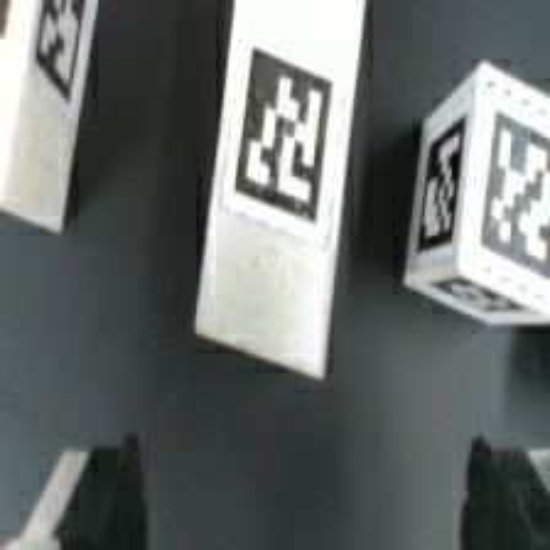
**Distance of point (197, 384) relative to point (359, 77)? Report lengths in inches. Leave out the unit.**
3.0

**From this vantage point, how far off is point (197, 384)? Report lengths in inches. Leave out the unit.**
4.5

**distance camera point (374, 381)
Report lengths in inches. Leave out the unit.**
4.8

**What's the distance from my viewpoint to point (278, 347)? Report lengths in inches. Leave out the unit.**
3.4

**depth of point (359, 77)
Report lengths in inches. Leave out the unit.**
5.0

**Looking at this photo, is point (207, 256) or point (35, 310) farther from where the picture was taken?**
point (35, 310)

